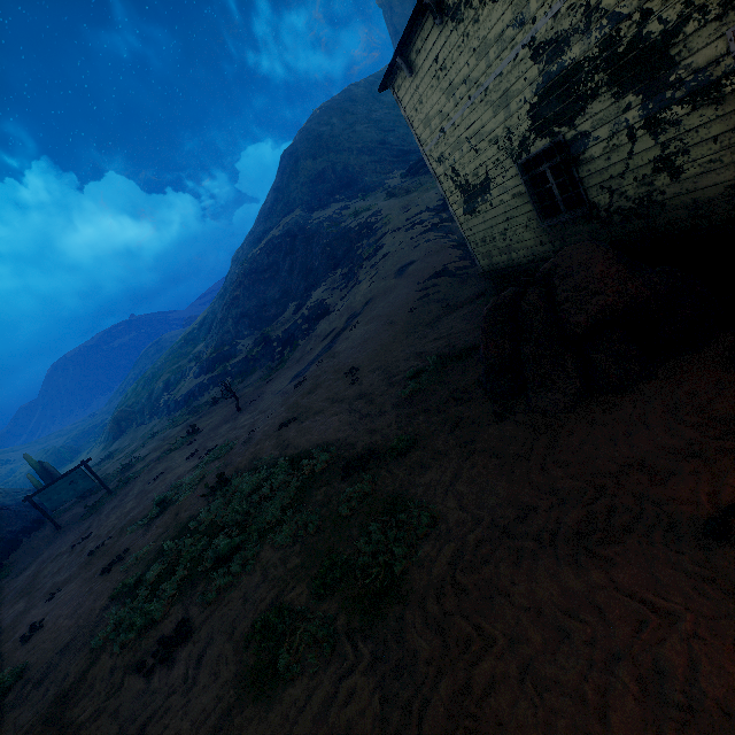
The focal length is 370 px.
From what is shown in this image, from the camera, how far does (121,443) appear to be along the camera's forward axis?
138 feet

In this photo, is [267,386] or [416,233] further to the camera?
[416,233]

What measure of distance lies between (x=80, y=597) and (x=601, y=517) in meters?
11.6

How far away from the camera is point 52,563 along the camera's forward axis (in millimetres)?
13180

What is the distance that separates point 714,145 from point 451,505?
6.09 metres

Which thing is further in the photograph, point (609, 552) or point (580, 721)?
point (609, 552)

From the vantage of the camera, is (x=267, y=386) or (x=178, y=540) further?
(x=267, y=386)

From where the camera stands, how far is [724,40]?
439cm

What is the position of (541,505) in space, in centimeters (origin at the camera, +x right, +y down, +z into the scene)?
(198, 158, 419)

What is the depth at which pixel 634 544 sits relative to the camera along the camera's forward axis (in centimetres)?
331

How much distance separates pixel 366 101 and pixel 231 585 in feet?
209

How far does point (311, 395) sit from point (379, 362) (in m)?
2.94

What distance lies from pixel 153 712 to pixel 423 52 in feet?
42.9

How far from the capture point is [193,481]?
12.4 metres

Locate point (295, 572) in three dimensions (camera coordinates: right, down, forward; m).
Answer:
(-1.09, 3.10, 5.56)

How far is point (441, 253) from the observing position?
1928 centimetres

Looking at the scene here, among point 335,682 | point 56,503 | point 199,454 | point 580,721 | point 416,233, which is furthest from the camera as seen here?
point 416,233

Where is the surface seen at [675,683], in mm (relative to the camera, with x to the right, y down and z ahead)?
(2030, 2083, 2420)

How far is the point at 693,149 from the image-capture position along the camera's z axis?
5.26 m

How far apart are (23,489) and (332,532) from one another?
46.1 metres

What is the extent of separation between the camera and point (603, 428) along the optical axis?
469cm

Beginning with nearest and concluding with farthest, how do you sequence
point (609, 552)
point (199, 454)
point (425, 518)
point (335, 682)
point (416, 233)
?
point (609, 552) < point (335, 682) < point (425, 518) < point (199, 454) < point (416, 233)

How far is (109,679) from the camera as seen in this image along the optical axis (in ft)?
18.7
